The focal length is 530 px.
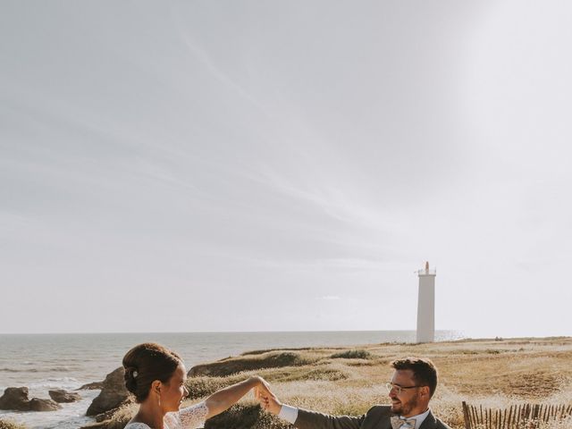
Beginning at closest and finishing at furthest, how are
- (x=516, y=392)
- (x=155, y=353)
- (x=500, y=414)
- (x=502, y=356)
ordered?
(x=155, y=353), (x=500, y=414), (x=516, y=392), (x=502, y=356)

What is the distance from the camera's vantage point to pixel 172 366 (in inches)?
151

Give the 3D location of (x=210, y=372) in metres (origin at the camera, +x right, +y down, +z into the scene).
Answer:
(-5.91, 12.34, 41.62)

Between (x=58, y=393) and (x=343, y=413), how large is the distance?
37.9m

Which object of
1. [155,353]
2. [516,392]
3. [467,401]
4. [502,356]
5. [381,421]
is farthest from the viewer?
[502,356]

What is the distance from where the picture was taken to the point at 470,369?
2972 cm

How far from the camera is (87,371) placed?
7712cm

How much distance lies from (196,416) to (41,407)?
4137 cm

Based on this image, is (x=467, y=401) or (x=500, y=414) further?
(x=467, y=401)

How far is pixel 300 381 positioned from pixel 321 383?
9.66ft

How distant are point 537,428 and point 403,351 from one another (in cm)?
3700

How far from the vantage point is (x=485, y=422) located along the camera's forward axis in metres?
12.9

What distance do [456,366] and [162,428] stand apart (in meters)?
31.1

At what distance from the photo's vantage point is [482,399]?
704 inches

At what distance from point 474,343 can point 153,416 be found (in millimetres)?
63960

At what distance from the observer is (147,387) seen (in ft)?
12.3

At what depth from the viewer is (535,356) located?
36.2m

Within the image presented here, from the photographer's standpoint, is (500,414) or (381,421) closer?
(381,421)

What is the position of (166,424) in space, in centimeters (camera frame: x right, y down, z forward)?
(-94, 165, 418)

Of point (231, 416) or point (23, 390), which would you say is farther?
point (23, 390)

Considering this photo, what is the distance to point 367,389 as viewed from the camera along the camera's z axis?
20766 mm

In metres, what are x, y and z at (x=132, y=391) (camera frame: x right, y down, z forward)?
(-1.08, 1.25, 3.76)

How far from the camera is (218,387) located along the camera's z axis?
2733 centimetres
